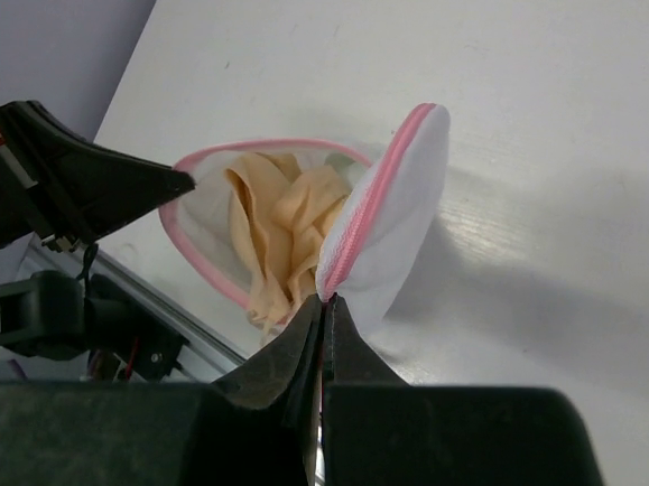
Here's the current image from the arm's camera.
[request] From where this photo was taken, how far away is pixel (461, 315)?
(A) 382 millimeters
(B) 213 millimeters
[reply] (A) 382 millimeters
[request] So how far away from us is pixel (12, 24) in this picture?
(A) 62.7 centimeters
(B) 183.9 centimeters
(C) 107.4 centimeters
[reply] (A) 62.7 centimeters
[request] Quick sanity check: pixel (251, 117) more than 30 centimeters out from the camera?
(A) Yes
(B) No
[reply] (A) Yes
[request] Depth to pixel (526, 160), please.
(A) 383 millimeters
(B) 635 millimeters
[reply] (A) 383 millimeters
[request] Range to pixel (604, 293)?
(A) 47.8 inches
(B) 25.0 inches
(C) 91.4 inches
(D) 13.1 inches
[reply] (D) 13.1 inches
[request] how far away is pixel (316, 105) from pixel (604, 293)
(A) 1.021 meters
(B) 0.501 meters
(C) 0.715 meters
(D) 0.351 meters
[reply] (D) 0.351 meters
